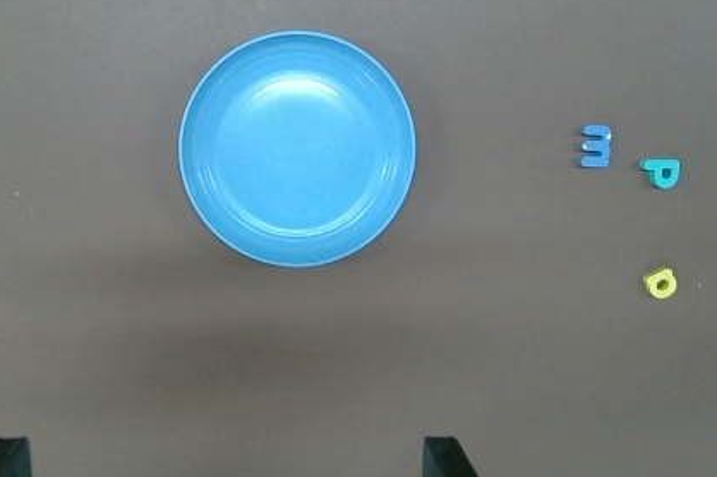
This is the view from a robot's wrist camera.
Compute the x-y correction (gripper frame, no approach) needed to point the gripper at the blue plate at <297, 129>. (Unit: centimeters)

Move the gripper 3.2 cm to the right and 8.8 cm up.

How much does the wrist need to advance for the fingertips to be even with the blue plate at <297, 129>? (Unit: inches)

It's 16.4 in.

